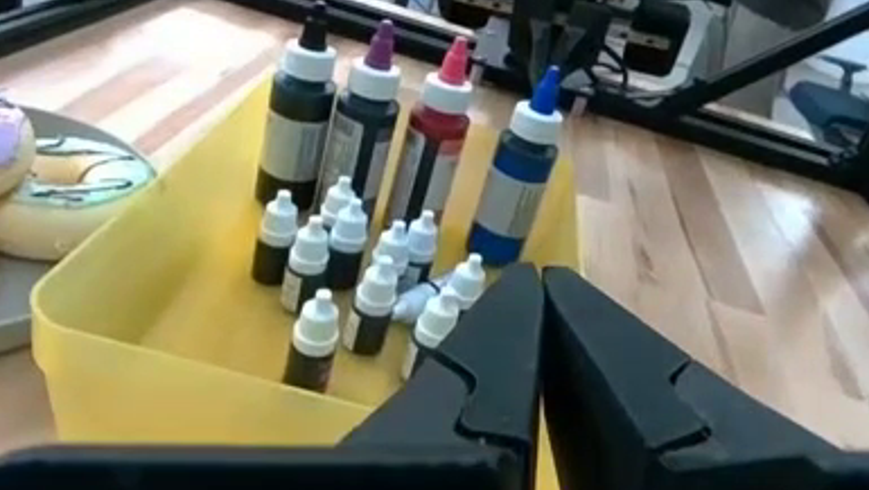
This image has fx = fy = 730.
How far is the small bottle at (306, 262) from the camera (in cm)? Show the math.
True size: about 3.9 cm
Endpoints: (300, 303), (314, 216)
Size in pixels = sqrt((314 - 300)^2 + (303 - 216)^2) = 88 px
Depth = focal length * true size / size in pixels = 730 * 3.9 / 88 = 32.4 cm
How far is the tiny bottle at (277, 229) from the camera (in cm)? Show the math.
True size: about 4.3 cm
Endpoints: (264, 282), (288, 190)
Size in pixels = sqrt((288 - 264)^2 + (282 - 190)^2) = 95 px
Depth = focal length * true size / size in pixels = 730 * 4.3 / 95 = 33.0 cm
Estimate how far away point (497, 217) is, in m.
0.402
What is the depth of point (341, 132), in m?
0.396
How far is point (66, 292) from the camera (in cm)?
23.4
